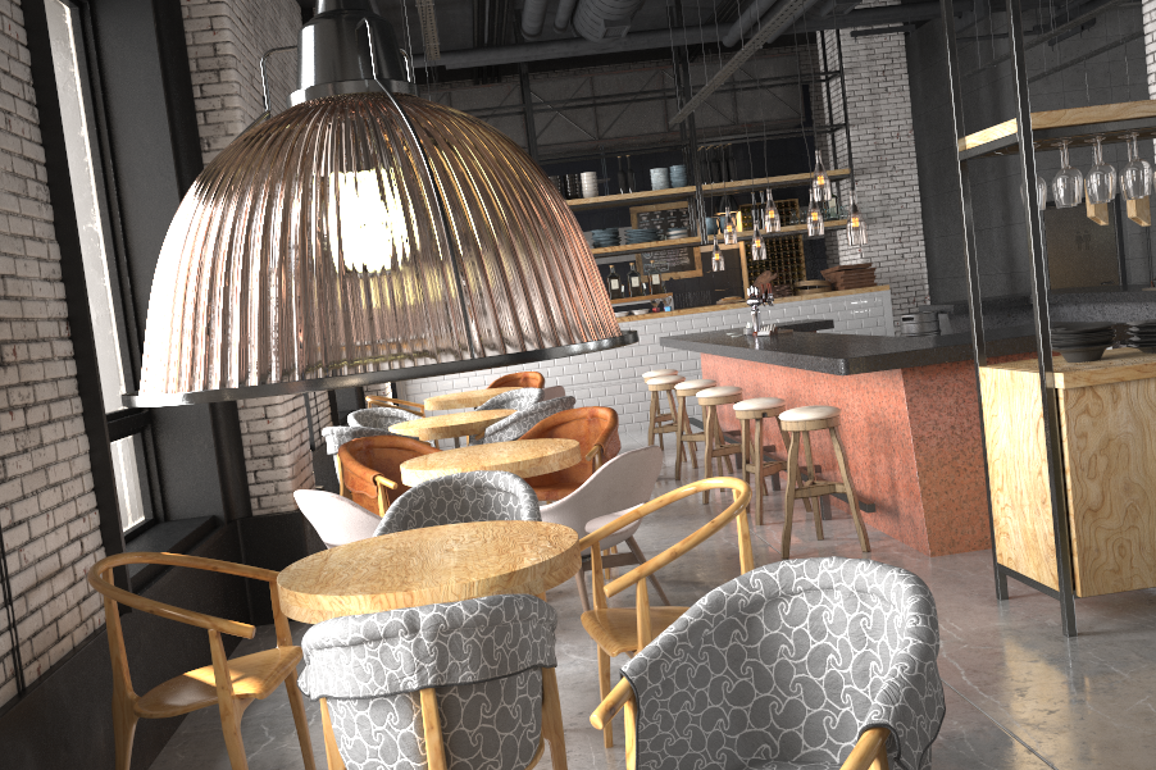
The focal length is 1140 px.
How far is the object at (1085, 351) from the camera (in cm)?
467.1
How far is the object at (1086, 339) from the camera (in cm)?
466.9
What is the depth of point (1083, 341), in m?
4.633
